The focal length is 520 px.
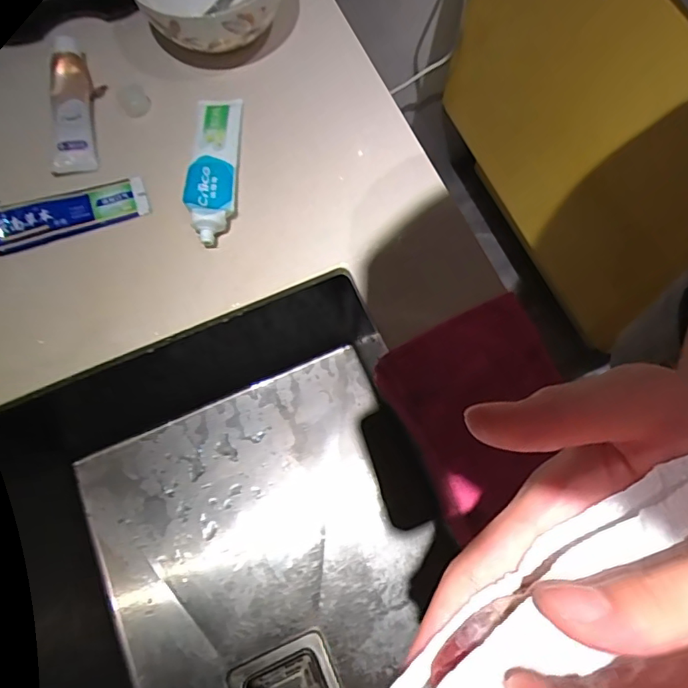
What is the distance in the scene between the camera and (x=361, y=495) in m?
0.625

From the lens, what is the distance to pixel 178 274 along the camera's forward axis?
0.473 m

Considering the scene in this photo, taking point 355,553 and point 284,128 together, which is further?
point 284,128

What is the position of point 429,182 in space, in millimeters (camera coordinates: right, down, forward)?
(80, -153, 492)

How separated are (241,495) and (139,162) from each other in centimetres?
38.8

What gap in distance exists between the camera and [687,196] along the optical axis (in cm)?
65.6

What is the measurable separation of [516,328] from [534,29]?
35.07 inches

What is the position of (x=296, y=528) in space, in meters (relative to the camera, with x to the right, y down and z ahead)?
(-0.056, 0.220, 0.620)

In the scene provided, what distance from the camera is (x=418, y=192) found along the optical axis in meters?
0.488

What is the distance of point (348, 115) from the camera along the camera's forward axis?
76.0 cm

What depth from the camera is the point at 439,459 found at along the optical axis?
414mm

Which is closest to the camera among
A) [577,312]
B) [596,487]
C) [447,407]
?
[596,487]

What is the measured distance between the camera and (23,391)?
44.3cm

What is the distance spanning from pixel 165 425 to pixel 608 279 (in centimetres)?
71.3

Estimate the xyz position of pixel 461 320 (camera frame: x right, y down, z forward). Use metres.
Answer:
(0.100, -0.020, 0.443)

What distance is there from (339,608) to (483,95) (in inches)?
41.10

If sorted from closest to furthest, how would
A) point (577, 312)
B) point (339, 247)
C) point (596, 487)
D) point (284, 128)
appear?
point (596, 487), point (339, 247), point (284, 128), point (577, 312)

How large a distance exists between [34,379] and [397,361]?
31.1 centimetres

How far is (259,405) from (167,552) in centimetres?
20.0

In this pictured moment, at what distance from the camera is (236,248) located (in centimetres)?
47.7

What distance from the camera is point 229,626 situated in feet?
1.938

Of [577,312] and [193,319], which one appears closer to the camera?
[193,319]

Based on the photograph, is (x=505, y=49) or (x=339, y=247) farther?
(x=505, y=49)
